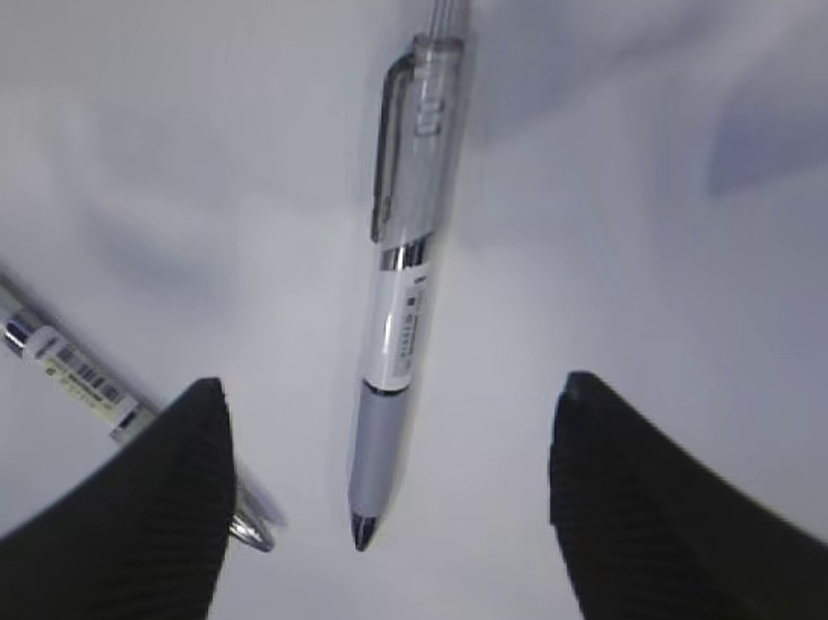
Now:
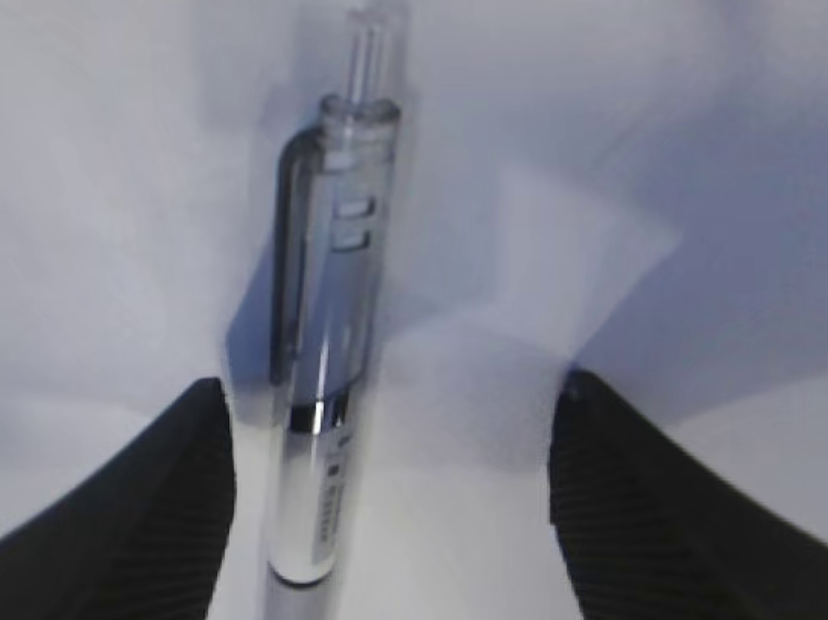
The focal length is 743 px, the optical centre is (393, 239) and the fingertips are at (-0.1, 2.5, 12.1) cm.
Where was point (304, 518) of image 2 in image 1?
[388, 338]
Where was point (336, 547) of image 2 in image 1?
[413, 366]
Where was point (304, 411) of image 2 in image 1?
[391, 253]
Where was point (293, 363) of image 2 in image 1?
[387, 217]
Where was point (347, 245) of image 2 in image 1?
[425, 131]
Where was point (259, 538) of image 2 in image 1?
[360, 347]
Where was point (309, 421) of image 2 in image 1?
[394, 261]
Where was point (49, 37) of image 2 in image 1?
out of view
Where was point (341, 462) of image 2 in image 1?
[417, 296]
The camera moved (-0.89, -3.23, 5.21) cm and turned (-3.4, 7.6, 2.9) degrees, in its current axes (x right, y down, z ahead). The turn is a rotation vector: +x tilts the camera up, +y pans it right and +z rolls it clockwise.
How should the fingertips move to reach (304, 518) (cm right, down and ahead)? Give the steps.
Match in image 1: (388, 338)
Lens distortion: small
Corrected for the turn = (388, 338) rotated by (3.4, -7.6, -2.9) degrees = (293, 297)
Disparity in y = 297 - 518 = -221 px
Pixels from centre = 297 - 239 = 58 px
Depth = (focal length * move down - pixels from centre * move ahead) / disparity = (743 * (-3.23) - 58 * 5.21) / (-221) = (-2399.89 - 302.18) / (-221) = -2702.07 / (-221) = 12.2 cm
Right of the camera = (x - centre x) * depth / focal length = (304 - 393) * 12.2 / 743 = -1.5 cm
Down from the camera = (y - centre y) * depth / focal length = (518 - 239) * 12.2 / 743 = 4.6 cm
From the fingertips = (right, down, depth) - fingertips = (-1.5, 4.6, 12.2) - (-0.1, 2.5, 12.1) = (-1.4, 2.1, 0.1) cm
Between the fingers? no
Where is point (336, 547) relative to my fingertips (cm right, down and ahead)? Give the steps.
Match in image 1: (413, 366)
Lens distortion: small
Corrected for the turn = (413, 366) rotated by (3.4, -7.6, -2.9) degrees = (320, 323)
Disparity in y = 323 - 547 = -224 px
Pixels from centre = 323 - 239 = 84 px
Depth = (focal length * move down - pixels from centre * move ahead) / disparity = (743 * (-3.23) - 84 * 5.21) / (-224) = (-2399.89 - 437.64) / (-224) = -2837.53 / (-224) = 12.7 cm
Right of the camera = (x - centre x) * depth / focal length = (336 - 393) * 12.7 / 743 = -1.0 cm
Down from the camera = (y - centre y) * depth / focal length = (547 - 239) * 12.7 / 743 = 5.3 cm
From the fingertips = (right, down, depth) - fingertips = (-1.0, 5.3, 12.7) - (-0.1, 2.5, 12.1) = (-0.9, 2.8, 0.6) cm
Between the fingers? no
